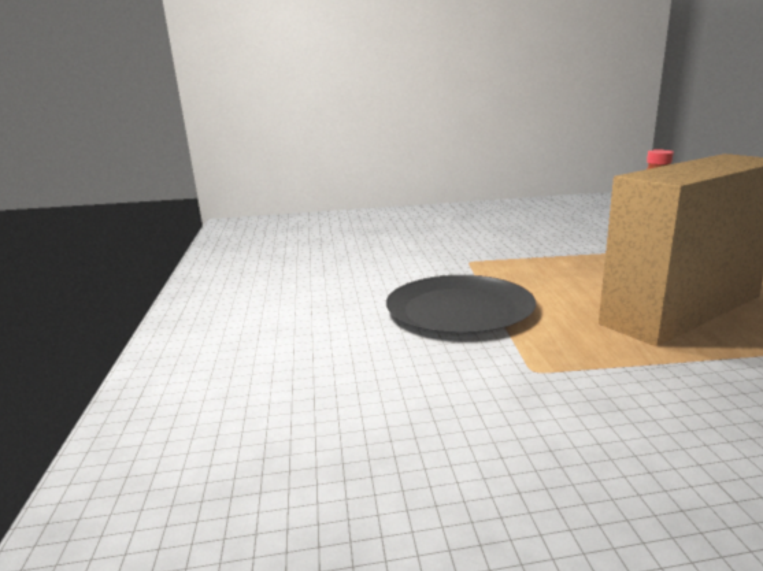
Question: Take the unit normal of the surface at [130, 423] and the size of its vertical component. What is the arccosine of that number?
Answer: 0°.

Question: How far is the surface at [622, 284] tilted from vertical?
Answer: 0°.

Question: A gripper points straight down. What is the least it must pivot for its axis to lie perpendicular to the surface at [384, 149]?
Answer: 90°.

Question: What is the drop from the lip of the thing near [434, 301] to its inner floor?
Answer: 0.5 in.

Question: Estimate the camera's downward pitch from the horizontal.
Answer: 21°.

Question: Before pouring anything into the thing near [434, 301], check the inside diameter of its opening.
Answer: 7.4 in.

